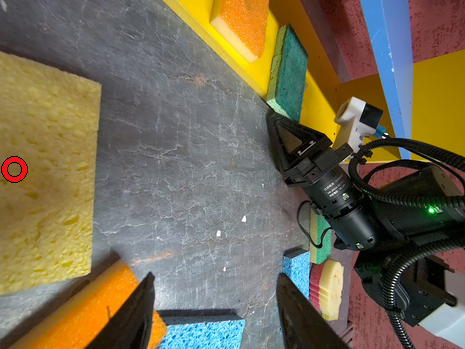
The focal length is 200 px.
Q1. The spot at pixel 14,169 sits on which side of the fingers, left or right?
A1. left

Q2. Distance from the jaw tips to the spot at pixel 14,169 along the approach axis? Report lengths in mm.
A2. about 35 mm

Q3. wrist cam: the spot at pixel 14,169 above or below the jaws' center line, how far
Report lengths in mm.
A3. up: 42 mm

